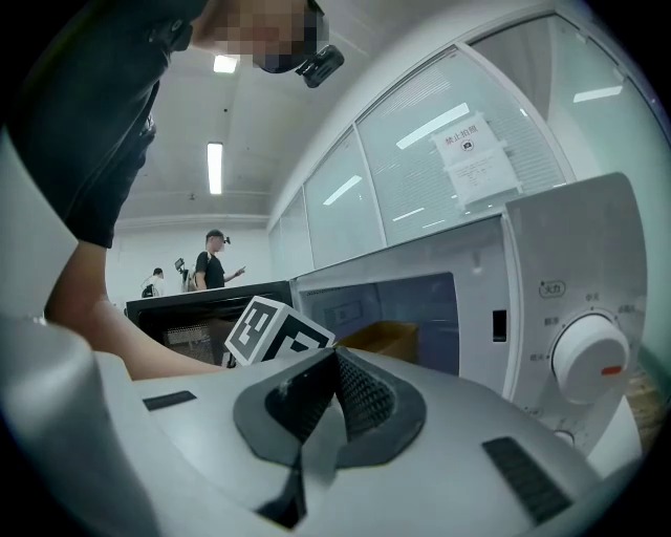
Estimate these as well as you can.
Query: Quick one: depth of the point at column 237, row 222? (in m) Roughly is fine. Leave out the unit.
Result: 3.4
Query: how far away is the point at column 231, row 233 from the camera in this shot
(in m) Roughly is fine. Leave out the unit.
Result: 3.3
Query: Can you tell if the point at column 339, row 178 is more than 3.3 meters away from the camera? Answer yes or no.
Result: No.
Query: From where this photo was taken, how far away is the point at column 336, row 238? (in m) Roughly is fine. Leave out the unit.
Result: 1.5
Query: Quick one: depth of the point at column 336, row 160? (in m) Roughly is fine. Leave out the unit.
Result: 1.4
